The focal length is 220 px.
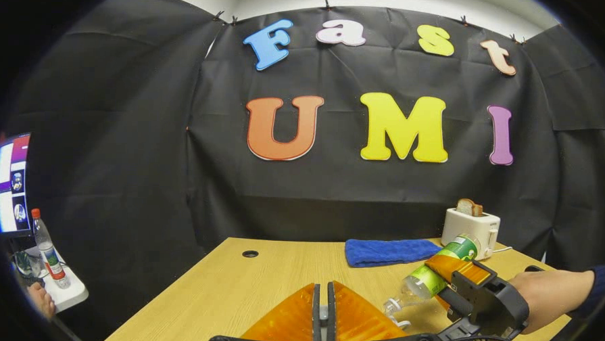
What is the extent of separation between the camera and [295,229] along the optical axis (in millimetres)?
756

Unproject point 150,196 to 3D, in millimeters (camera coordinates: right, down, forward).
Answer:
(-554, 84, 638)

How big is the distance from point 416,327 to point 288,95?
0.92 m

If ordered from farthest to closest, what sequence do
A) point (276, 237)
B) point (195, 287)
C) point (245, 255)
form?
point (276, 237)
point (245, 255)
point (195, 287)

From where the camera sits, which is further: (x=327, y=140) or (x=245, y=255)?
(x=327, y=140)

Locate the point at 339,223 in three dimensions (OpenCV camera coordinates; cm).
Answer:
(13.0, 21.0, 72.7)

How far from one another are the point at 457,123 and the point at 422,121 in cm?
15.9

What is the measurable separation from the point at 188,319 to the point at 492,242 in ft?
2.62

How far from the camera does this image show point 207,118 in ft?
2.73

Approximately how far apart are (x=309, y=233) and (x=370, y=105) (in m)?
0.58

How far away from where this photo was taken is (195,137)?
0.82 meters

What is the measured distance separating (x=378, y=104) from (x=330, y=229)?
1.817ft

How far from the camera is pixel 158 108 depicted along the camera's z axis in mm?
675

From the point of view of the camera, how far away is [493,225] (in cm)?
42.3

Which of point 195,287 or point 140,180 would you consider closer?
point 195,287

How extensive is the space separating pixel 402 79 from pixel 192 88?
35.19 inches

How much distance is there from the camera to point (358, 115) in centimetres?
76.2

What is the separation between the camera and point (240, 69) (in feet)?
2.89

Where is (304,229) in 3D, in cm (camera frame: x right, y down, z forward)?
(0.5, 23.7, 74.9)

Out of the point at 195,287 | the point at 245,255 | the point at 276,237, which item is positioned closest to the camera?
the point at 195,287

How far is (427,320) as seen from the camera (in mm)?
252

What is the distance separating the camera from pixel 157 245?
0.63 m
